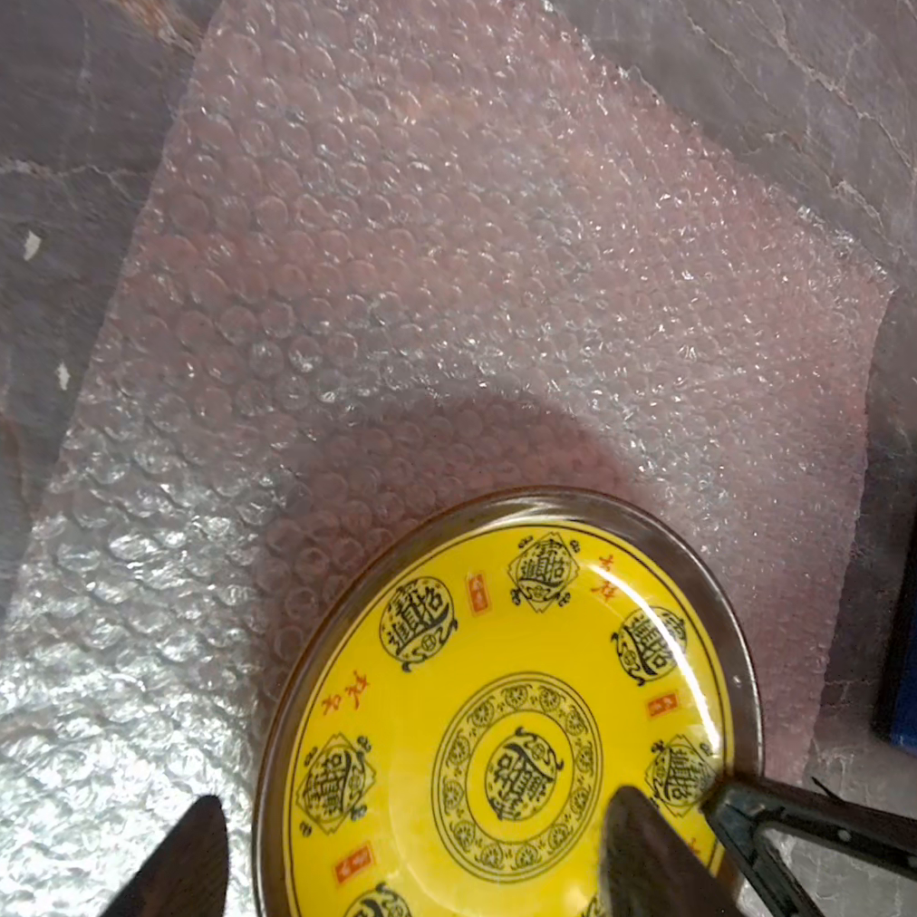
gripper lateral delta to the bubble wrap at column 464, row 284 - 1.4 cm to the right.
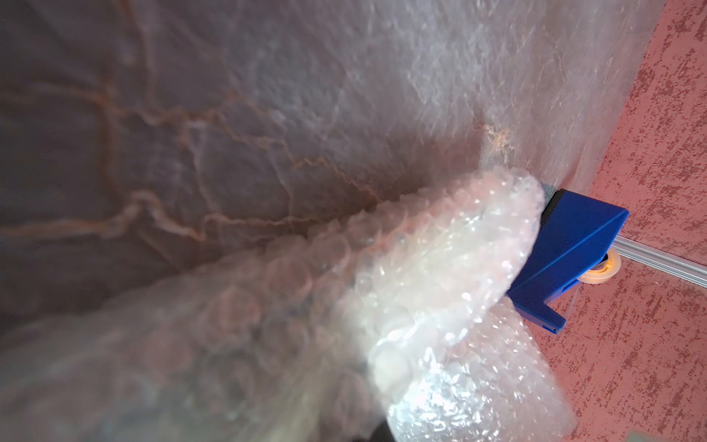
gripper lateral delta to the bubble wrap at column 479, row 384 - 6.9 cm to the right.
